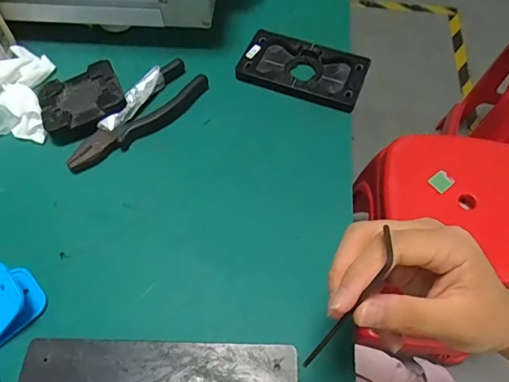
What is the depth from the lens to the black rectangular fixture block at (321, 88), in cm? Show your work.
Opposite edges: (243, 53), (361, 88)
Real span across the view ≈ 13.1 cm
Apparent span = √((361 - 243)² + (88 - 53)²) = 123 px
Focal length ≈ 420 px
Distance from the camera = focal length × real span / apparent span = 420 × 13.1 / 123 = 44.7 cm
